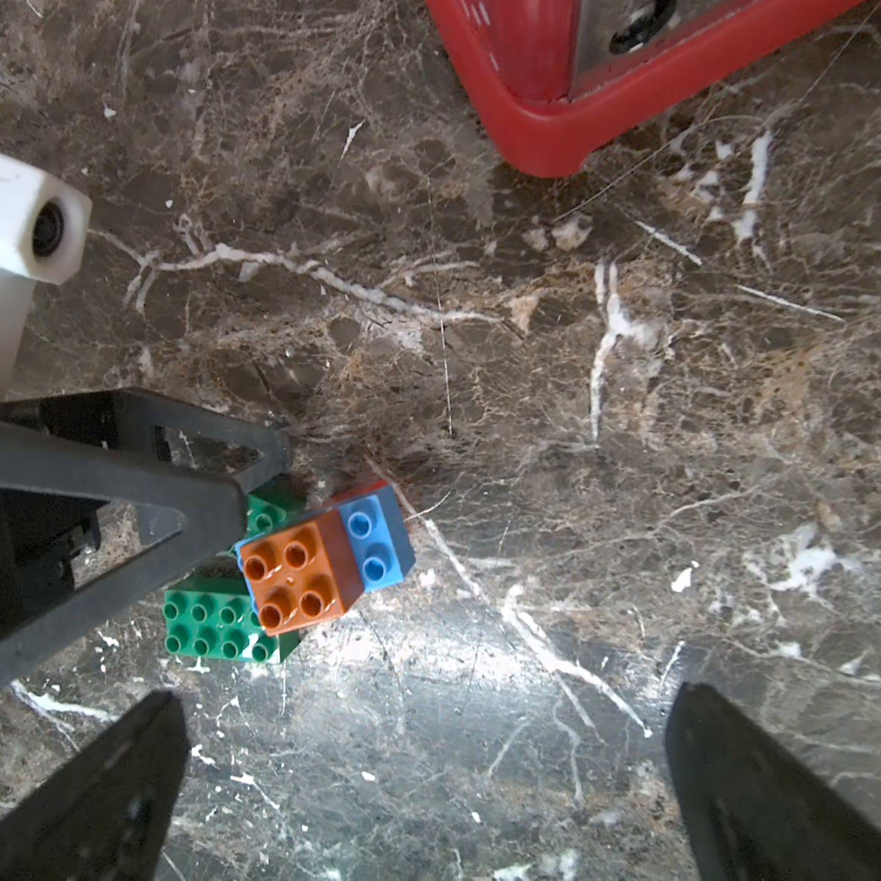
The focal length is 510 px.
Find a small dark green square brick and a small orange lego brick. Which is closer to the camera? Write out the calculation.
Small dark green square brick: pixel (209, 610), depth ~ 25.0 cm
Small orange lego brick: pixel (299, 563), depth ~ 17.2 cm
Depths: 17.2 < 25.0
Closer to the camera: small orange lego brick
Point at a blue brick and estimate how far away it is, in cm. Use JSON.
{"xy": [374, 522], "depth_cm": 18.7}
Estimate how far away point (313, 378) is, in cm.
25.1
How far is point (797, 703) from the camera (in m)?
0.214
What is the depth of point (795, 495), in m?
0.208
